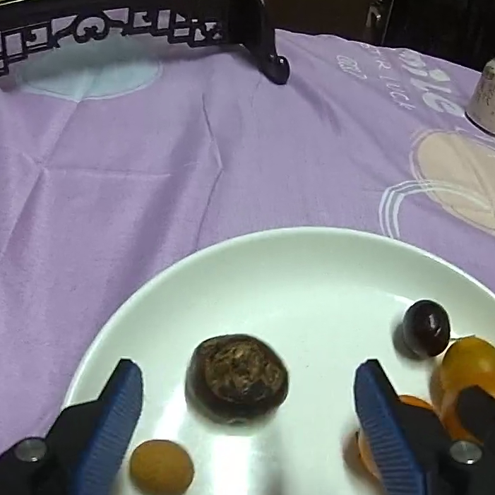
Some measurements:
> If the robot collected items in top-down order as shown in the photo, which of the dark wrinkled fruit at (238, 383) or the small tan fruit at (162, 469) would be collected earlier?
The dark wrinkled fruit
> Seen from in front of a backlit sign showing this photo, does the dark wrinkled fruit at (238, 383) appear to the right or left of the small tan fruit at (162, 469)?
Right
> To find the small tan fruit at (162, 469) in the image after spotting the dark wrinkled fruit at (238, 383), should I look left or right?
Left
